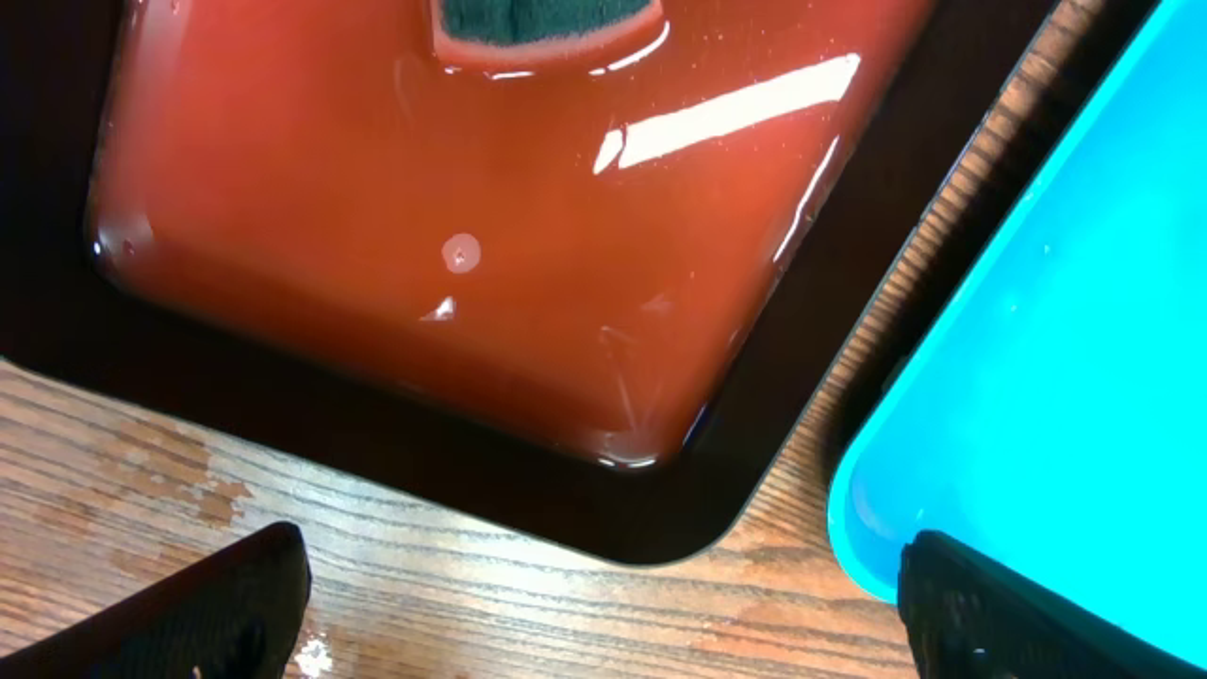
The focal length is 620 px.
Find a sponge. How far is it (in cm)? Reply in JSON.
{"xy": [496, 34], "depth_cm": 14.8}
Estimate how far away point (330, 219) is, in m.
0.158
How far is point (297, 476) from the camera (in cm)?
19.0
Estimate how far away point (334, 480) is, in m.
0.192
